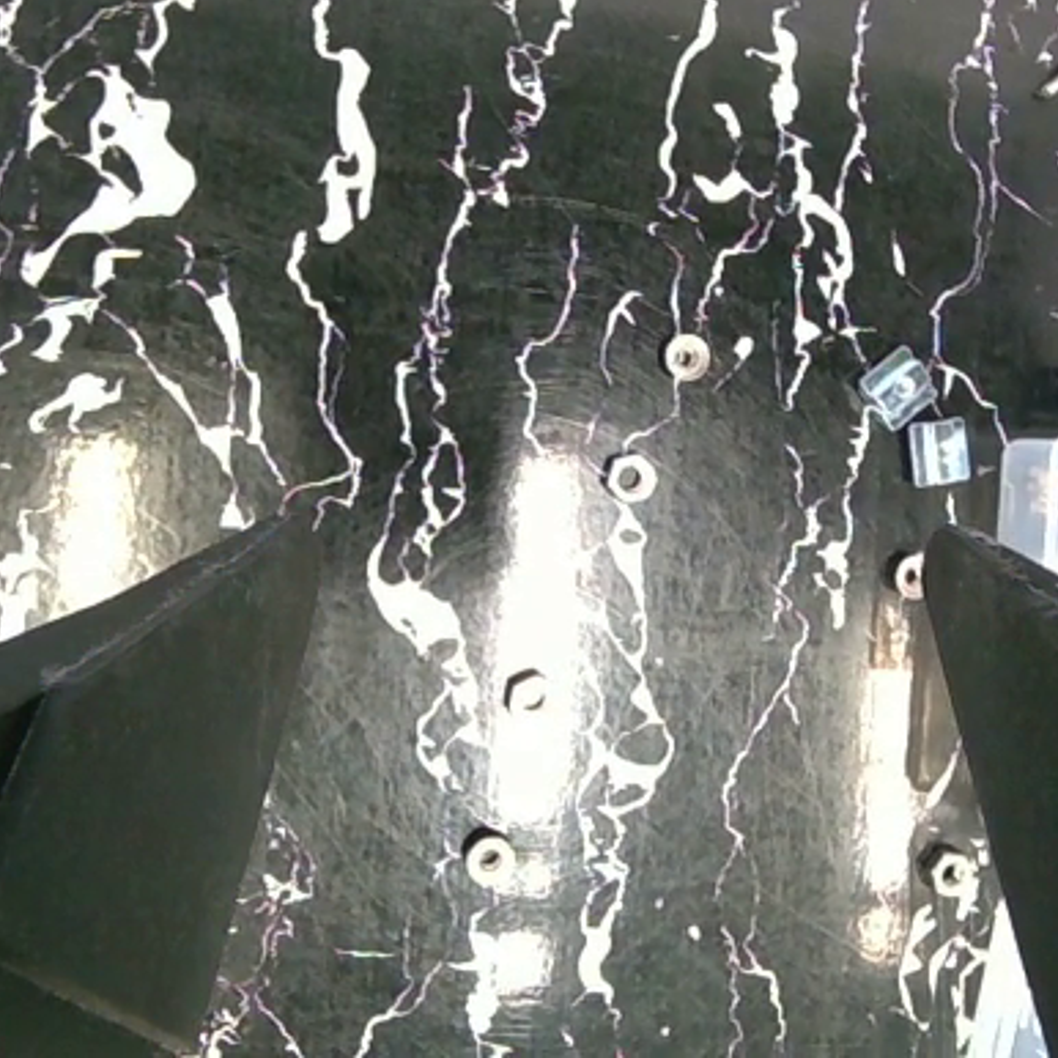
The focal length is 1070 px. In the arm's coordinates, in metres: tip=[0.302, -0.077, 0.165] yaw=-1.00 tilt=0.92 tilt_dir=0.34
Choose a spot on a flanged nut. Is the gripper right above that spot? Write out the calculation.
Flanged nut: pixel (634, 481)
Going straight down, the gripper lands at: (464, 490)
Offset right in the picture ≈ 0.049 m
Offset up in the picture ≈ 0.002 m
Picture right, in the arm's axes = (cos(yaw), sin(yaw)) = (cos(-1.00), sin(-1.00)) = (0.540, -0.841)
Picture up, in the arm's axes = (-sin(yaw), cos(yaw)) = (0.841, 0.540)
Move = offset right × picture right + offset up × picture up = 0.049 × (0.540, -0.841) + 0.002 × (0.841, 0.540) = (0.028, -0.040) m
Goal = tip + move = (0.302, -0.077) + (0.028, -0.040) = (0.330, -0.117) m
Length of the move = √(0.028² + (-0.040)²) = 0.049 m
Lined up (within 0.02 m)? 0.049 ≥ 0.02, so no
